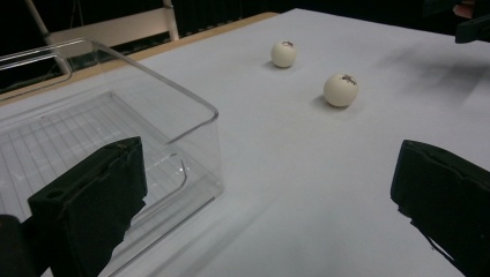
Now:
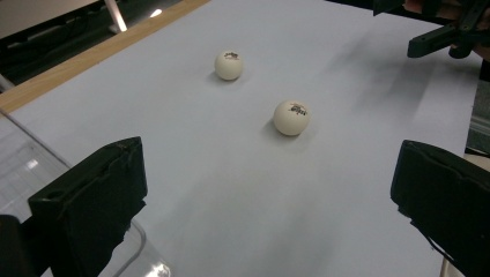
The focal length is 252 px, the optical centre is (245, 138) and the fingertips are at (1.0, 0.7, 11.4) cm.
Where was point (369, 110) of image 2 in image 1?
[416, 96]
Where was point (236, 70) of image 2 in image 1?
[290, 58]
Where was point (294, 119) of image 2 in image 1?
[344, 88]
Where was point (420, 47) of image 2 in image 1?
[468, 30]
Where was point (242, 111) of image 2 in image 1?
[293, 88]
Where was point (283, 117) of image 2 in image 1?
[334, 85]
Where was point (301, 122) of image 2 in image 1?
[350, 92]
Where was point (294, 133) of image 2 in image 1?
[342, 104]
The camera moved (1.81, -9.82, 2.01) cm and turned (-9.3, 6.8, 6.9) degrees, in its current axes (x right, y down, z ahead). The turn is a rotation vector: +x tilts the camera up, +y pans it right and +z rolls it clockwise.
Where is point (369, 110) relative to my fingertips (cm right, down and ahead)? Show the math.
In image 1: (416, 96)
Lens distortion: small
Corrected for the turn = (416, 96) rotated by (9.3, -6.8, -6.9) degrees = (374, 39)
Disparity in y = 39 - 110 = -71 px
Pixels from centre = 39 - 138 = -99 px
Depth = (focal length · move down - pixels from centre · move ahead) / disparity = (252 · (-9.82) - (-99) · 2.01) / (-71) = (-2474.64 - (-198.99)) / (-71) = -2275.65 / (-71) = 32.1 cm
Right of the camera ≈ 15.9 cm
Down from the camera ≈ -3.7 cm
From the fingertips = (right, down, depth) - fingertips = (15.9, -3.7, 32.1) - (1.0, 0.7, 11.4) = (14.9, -4.4, 20.7) cm
If I closed now, would that point be between the fingertips? no
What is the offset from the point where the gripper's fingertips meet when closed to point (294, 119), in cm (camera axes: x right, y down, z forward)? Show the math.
In image 1: (344, 88)
Lens distortion: small
Corrected for the turn = (344, 88) rotated by (9.3, -6.8, -6.9) degrees = (306, 36)
Disparity in y = 36 - 119 = -83 px
Pixels from centre = 36 - 138 = -102 px
Depth = (focal length · move down - pixels from centre · move ahead) / disparity = (252 · (-9.82) - (-102) · 2.01) / (-83) = (-2474.64 - (-205.02)) / (-83) = -2269.62 / (-83) = 27.3 cm
Right of the camera = (x - centre x) · depth / focal length = (294 - 245) · 27.3 / 252 = 5.3 cm
Down from the camera = (y - centre y) · depth / focal length = (119 - 138) · 27.3 / 252 = -2.1 cm
From the fingertips = (right, down, depth) - fingertips = (5.3, -2.1, 27.3) - (1.0, 0.7, 11.4) = (4.3, -2.8, 15.9) cm
If I closed now, would that point be between the fingertips? no
